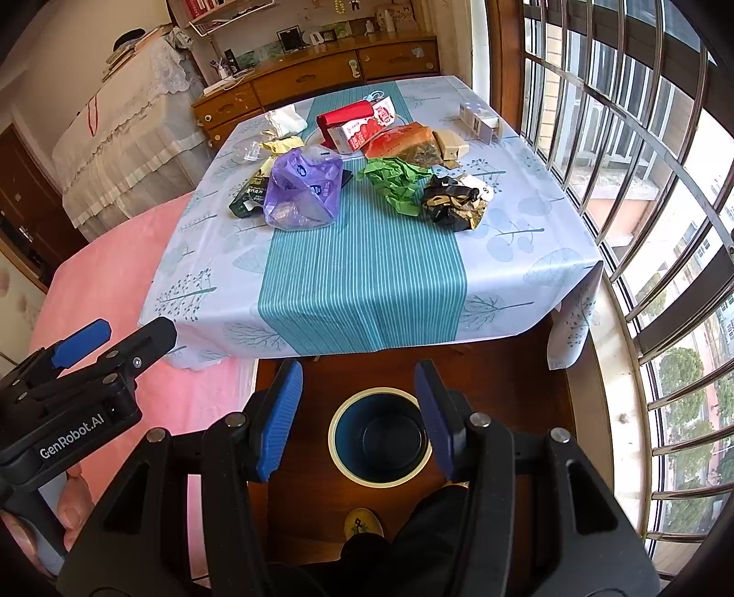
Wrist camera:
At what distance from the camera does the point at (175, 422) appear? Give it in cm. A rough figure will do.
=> Estimated at 42 cm.
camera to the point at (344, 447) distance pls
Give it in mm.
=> The point at (344, 447) sits about 661 mm away.
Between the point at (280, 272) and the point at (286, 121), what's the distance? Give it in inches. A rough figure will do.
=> Somewhere around 15 in.
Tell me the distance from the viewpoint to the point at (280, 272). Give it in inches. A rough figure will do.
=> Around 13 in.
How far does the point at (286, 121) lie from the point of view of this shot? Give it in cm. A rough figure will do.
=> About 51 cm.
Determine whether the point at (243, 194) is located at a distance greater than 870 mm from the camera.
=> No.
